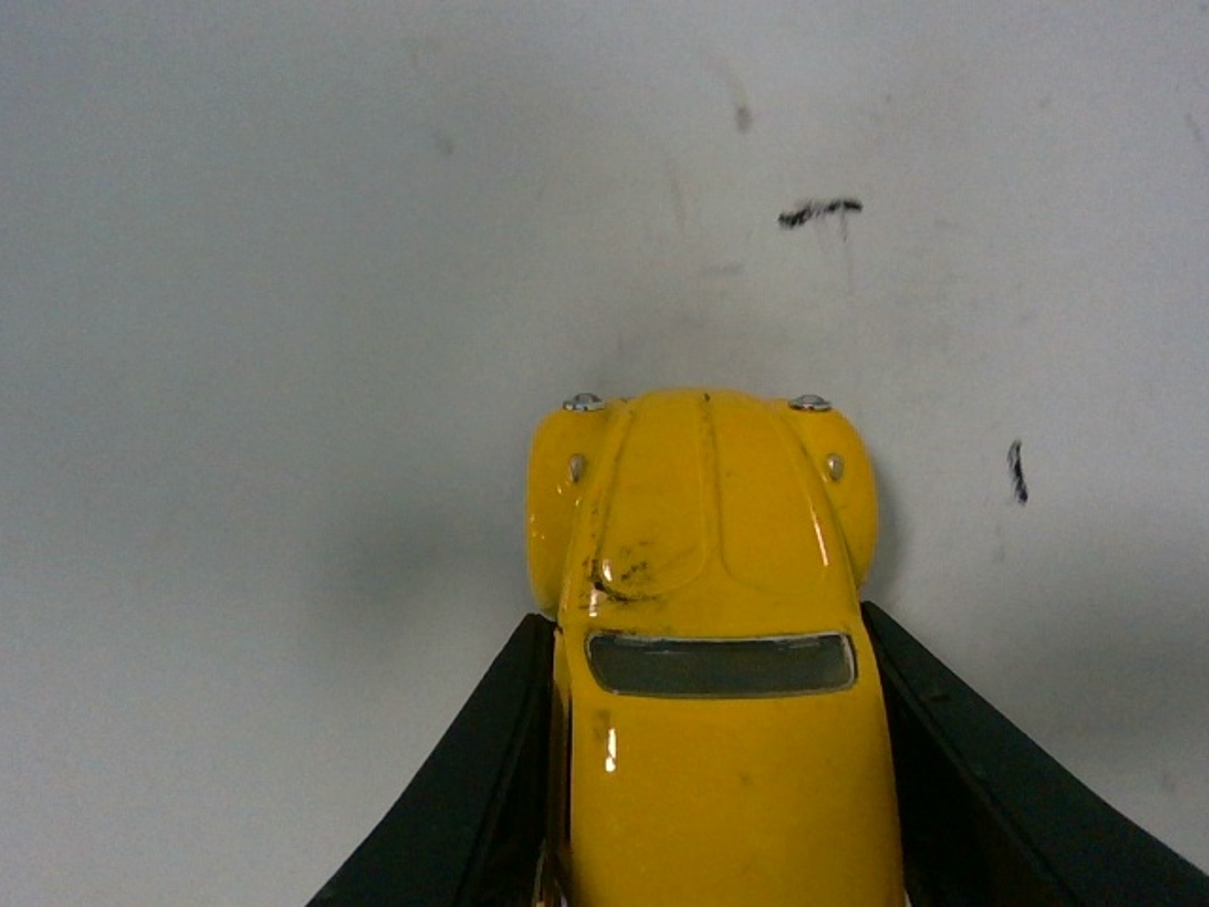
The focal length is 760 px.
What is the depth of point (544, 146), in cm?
13.1
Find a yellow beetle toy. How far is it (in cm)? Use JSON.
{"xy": [711, 643], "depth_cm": 8.3}
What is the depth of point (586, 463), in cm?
9.4
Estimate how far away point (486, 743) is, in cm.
7.4
